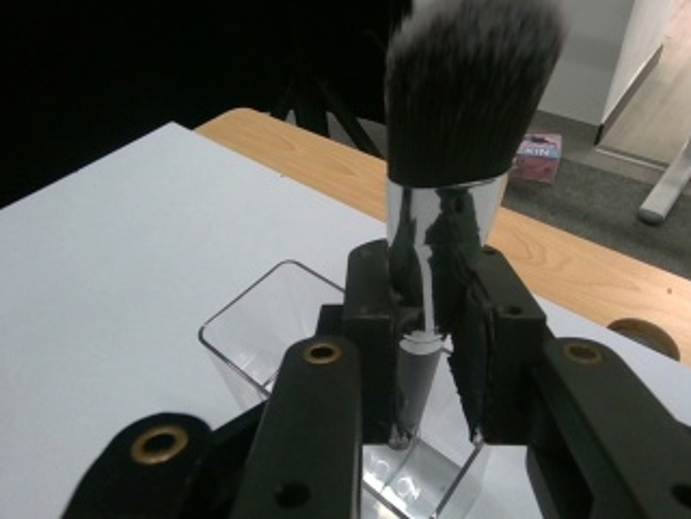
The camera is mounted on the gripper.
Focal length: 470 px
The range from the camera to the organizer located at column 271, row 318 is 9.8 inches.
The camera sees the spot at pixel column 212, row 405 at a depth of 12.0 inches.
The distance from the camera to the makeup brush located at column 465, row 130 is 2.6 inches.
The camera's distance to the spot at pixel column 633, row 139 comes out to 59.1 inches.
From the spot at pixel column 309, row 87 to the organizer located at column 271, row 318 it is 53.5 inches.
The real-world distance between the spot at pixel column 150, row 262 and the makeup brush located at column 465, row 130 is approximately 15.3 inches.
The distance from the camera to the spot at pixel column 150, row 262 is 16.1 inches.
The z-distance from the camera to the spot at pixel column 506, row 154 is 2.7 inches.
